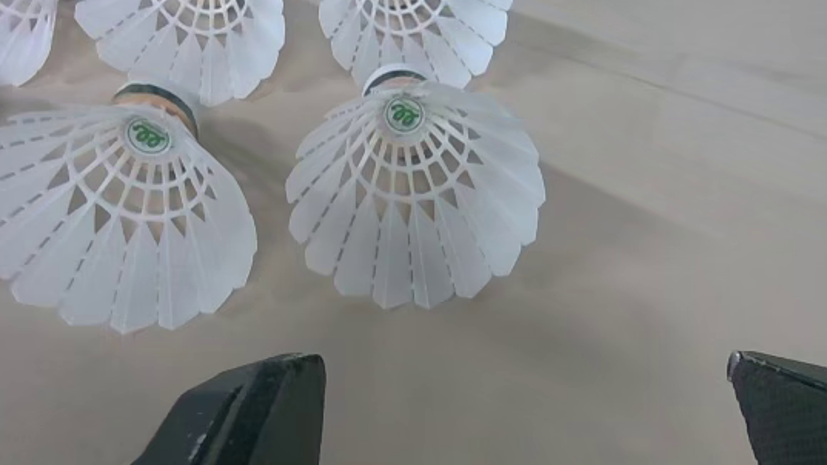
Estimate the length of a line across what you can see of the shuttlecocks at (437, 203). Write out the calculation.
Physical span: about 7.0 cm
Edge pixels: (295, 158), (535, 234)
Span in pixels = sqrt((535 - 295)^2 + (234 - 158)^2) = 252 px
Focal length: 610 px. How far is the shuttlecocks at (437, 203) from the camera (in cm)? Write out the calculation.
Depth = focal length * physical span / span in pixels = 610 * 7.0 / 252 = 16.9 cm
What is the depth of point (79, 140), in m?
0.164
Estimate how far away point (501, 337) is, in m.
0.164
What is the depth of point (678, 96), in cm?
22.4
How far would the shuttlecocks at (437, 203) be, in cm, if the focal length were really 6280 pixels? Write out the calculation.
Depth = focal length * physical span / span in pixels = 6280 * 7.0 / 252 = 174.4 cm
